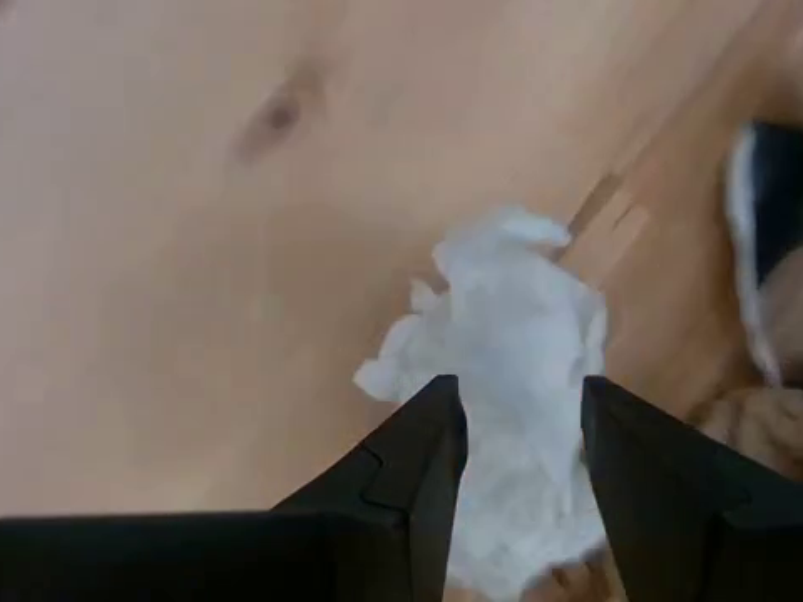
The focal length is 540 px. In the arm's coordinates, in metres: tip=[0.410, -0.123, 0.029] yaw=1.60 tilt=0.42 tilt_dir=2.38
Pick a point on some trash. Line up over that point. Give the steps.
Trash: pixel (507, 331)
Spot straight below the gripper: (492, 382)
Error right in the picture ≈ 0.003 m
Error up in the picture ≈ 0.012 m
Picture right, in the arm's axes = (cos(yaw), sin(yaw)) = (cos(1.60), sin(1.60)) = (-0.029, 1.000)
Picture up, in the arm's axes = (-sin(yaw), cos(yaw)) = (-1.000, -0.029)
Move = error right × picture right + error up × picture up = 0.003 × (-0.029, 1.000) + 0.012 × (-1.000, -0.029) = (-0.012, 0.003) m
Target = tip + move = (0.410, -0.123) + (-0.012, 0.003) = (0.398, -0.120) m
Length of the move = √((-0.012)² + 0.003²) = 0.012 m
Already lined up (within 0.02 m)? 0.012 < 0.02, so yes
